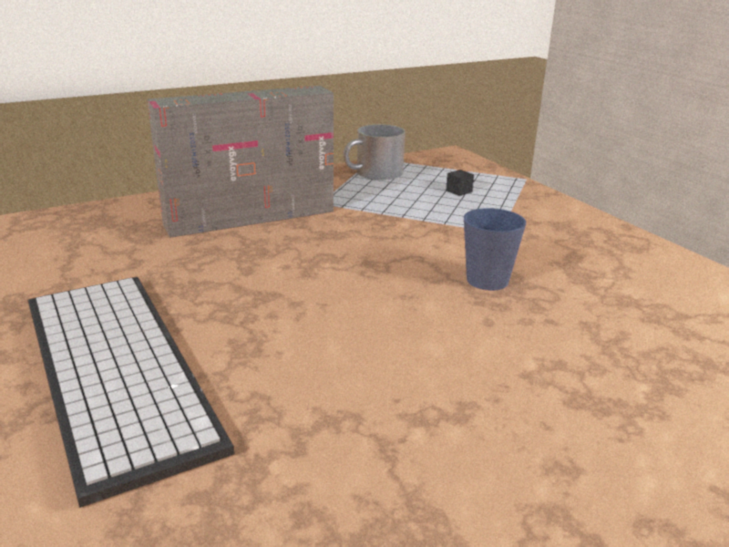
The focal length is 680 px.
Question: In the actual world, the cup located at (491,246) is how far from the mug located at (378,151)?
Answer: roughly 444 millimetres

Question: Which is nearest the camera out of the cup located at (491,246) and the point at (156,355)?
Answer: the point at (156,355)

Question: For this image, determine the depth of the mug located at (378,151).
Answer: roughly 1224 millimetres

